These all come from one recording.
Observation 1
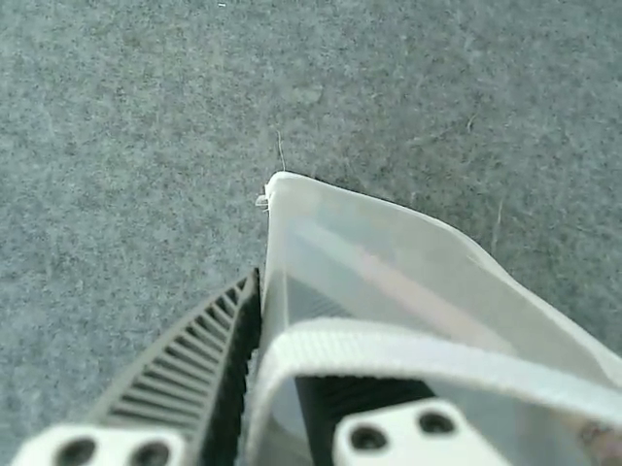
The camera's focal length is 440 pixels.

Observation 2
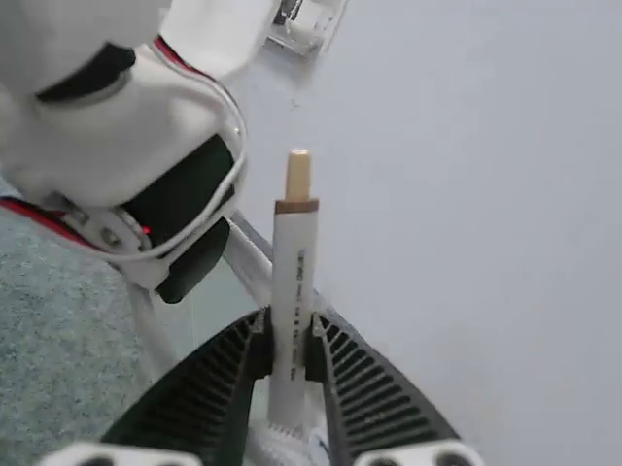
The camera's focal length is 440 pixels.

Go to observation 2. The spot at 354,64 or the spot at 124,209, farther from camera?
The spot at 354,64.
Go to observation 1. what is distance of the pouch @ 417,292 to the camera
Roughly 23.5 cm.
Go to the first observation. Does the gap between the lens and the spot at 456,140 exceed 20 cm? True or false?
True.
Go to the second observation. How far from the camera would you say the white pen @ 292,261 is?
Roughly 11.3 cm.
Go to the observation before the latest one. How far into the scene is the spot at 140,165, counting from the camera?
Roughly 24.2 cm.
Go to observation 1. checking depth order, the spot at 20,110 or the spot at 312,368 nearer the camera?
The spot at 312,368.
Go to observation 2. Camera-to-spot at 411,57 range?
Roughly 48.6 cm.
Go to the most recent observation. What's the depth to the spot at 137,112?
Roughly 10.9 cm.
